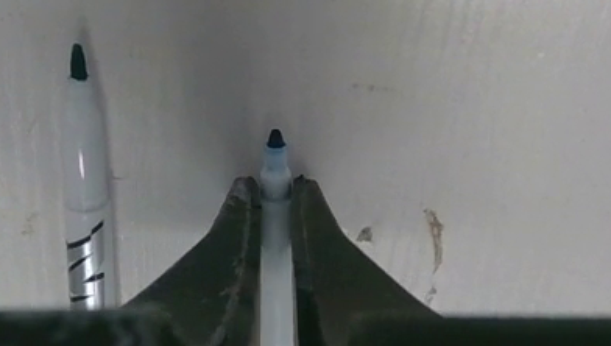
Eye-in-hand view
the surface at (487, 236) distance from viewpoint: 6 inches.
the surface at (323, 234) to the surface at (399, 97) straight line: 2 inches.
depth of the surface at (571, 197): 6 inches.
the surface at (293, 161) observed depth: 6 inches.
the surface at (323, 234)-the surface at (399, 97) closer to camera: The surface at (323, 234).
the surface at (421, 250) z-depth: 6 inches.
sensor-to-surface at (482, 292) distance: 7 inches.
